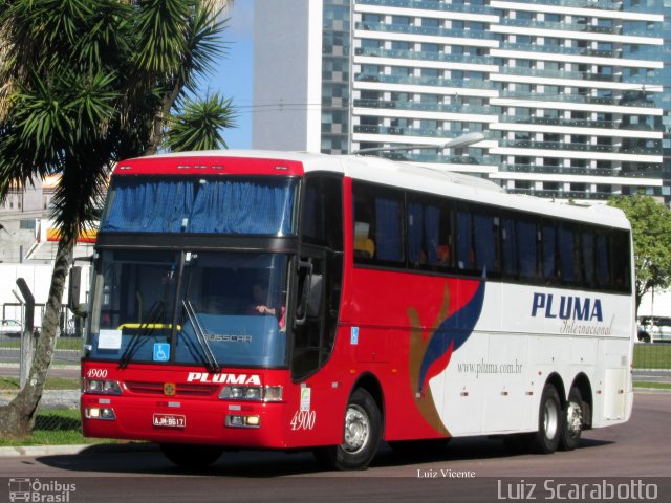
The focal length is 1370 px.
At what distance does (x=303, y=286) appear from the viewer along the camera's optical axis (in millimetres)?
14945

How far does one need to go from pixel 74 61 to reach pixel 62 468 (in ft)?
19.3

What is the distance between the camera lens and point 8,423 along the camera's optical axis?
61.1 ft

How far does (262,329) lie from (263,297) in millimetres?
355

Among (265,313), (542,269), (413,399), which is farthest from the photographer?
(542,269)

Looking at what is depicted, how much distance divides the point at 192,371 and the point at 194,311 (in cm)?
65

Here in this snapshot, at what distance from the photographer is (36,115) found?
696 inches

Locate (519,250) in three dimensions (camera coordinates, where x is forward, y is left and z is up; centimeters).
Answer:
(2027, -273, 1)

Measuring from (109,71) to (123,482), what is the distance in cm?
673

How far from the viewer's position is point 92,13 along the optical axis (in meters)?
18.2

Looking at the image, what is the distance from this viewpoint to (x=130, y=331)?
49.5 ft

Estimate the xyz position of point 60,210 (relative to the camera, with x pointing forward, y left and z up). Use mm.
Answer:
(18938, 3817, 574)

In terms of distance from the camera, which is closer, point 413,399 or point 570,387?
point 413,399

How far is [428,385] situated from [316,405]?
293 cm

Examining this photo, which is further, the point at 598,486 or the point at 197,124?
the point at 197,124

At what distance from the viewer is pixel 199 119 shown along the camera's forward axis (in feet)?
62.8

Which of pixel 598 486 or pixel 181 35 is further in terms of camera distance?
pixel 181 35

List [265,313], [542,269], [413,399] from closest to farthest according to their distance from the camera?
[265,313] → [413,399] → [542,269]

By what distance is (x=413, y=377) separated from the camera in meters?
17.3

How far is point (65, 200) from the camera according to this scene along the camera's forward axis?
18875 mm

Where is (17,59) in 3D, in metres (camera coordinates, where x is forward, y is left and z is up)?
(18.27, 4.26, 2.57)

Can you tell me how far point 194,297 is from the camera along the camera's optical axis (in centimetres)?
1484

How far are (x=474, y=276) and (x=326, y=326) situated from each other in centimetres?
411
